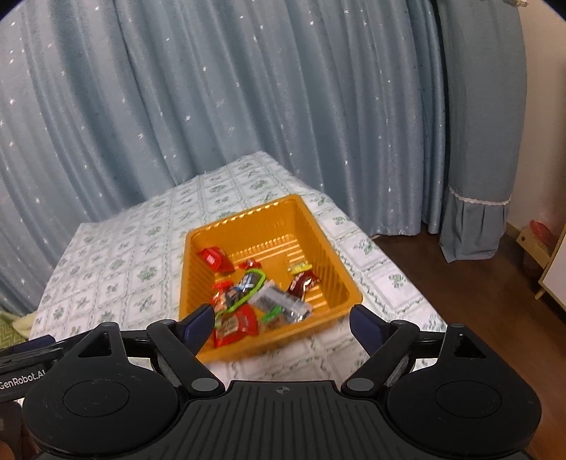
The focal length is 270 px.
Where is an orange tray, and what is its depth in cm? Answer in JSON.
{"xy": [279, 234], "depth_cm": 48.0}
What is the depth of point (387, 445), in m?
0.036
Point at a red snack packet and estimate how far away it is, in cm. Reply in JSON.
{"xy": [217, 259], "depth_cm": 42.6}
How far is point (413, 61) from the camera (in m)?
0.839
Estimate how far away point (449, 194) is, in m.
1.122
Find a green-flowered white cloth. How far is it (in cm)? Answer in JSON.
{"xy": [119, 269], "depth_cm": 54.5}
